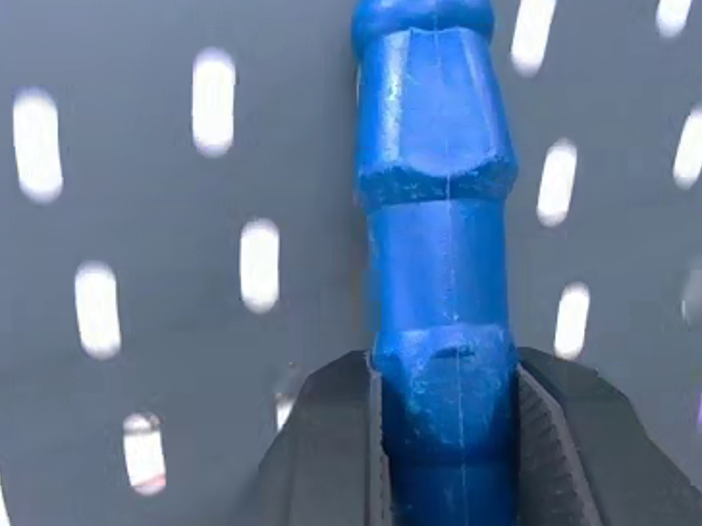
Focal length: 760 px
### From this vantage point, how far off is the small screwdriver at pixel (x=431, y=91), in centimeters? A rough figure will do.
9

### Kindly provide the distance between the surface at (x=110, y=407) and the small screwdriver at pixel (x=431, y=91). Answer in centimeters. A rough figure will do.
6

### The surface at (x=43, y=430) vs the surface at (x=431, y=386), which is nearer the lens?
surface at (x=431, y=386)

### Compute the depth of the surface at (x=110, y=407) in camera coordinates. Answer in centimeters. A rough figure will do.
11

### Looking at this photo, what's the depth of the surface at (x=14, y=334), in centimeters? A rough figure will do.
11

### How far away from the viewer does the surface at (x=209, y=70) sit, in centimeters? A rough figure will do.
11

